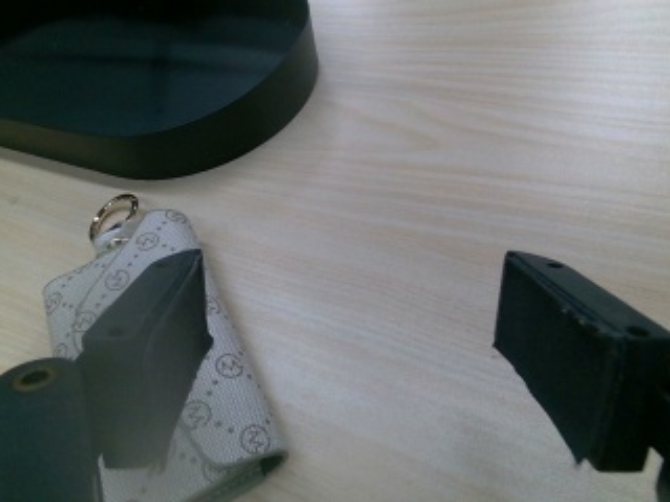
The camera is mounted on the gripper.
<question>Does the tray at 183,134 lie farther from the camera than the surface at 199,38?</question>
<answer>No</answer>
<question>Length of the straight line joining the pouch at 214,367 and the surface at 507,42 (cm)?</question>
<answer>About 22.2 centimetres</answer>
<question>Which one is farther, camera-wise: the pouch at 214,367 or the surface at 507,42?</question>
<answer>The surface at 507,42</answer>
